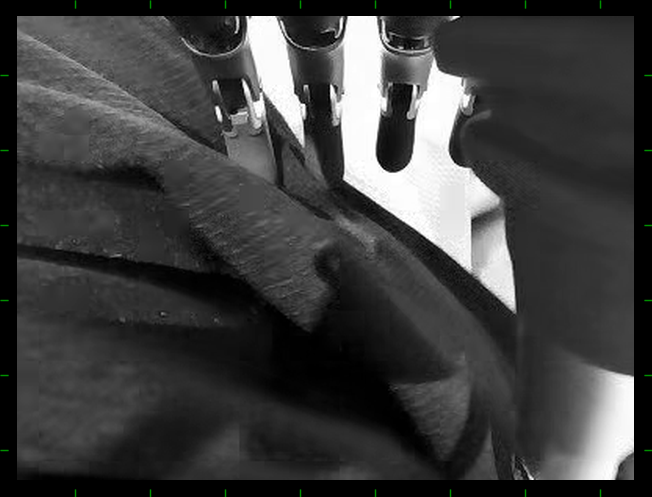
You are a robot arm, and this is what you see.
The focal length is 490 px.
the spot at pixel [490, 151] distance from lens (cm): 7
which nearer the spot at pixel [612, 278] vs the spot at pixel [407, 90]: spot at pixel [612, 278]
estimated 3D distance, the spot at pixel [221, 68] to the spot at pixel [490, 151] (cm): 8
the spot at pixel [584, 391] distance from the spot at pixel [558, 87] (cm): 5
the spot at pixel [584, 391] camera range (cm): 8
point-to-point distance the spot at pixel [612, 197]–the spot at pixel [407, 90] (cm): 10
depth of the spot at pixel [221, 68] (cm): 12
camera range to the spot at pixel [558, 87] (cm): 6
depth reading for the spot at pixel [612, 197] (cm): 6
